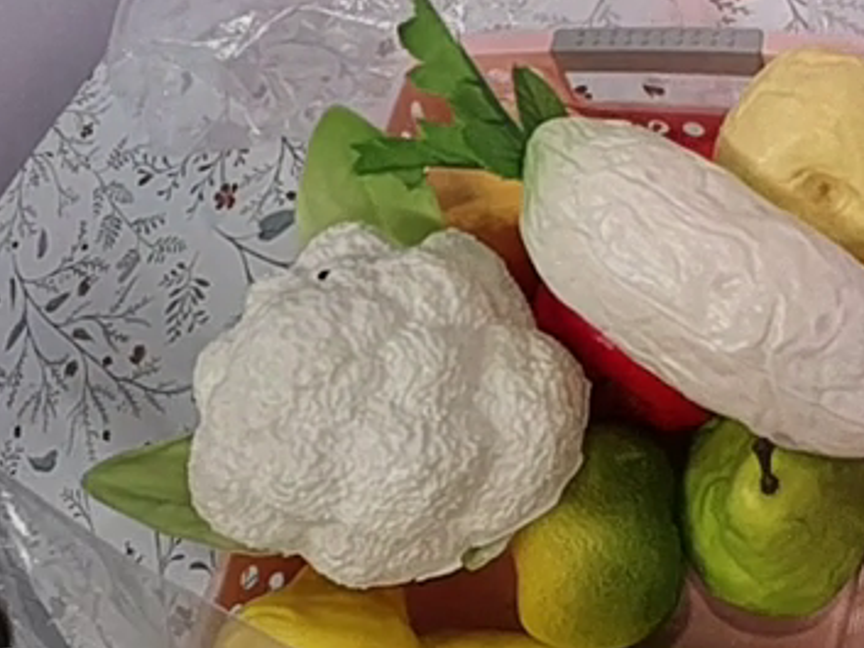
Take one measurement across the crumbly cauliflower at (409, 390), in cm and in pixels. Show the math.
True span ≈ 10.9 cm
Opposite edges: (225, 534), (524, 301)
Span in pixels = √((524 − 225)² + (534 − 301)²) = 379 px
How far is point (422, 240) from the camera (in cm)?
27.7
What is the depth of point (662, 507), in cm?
22.8
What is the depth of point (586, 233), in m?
0.195
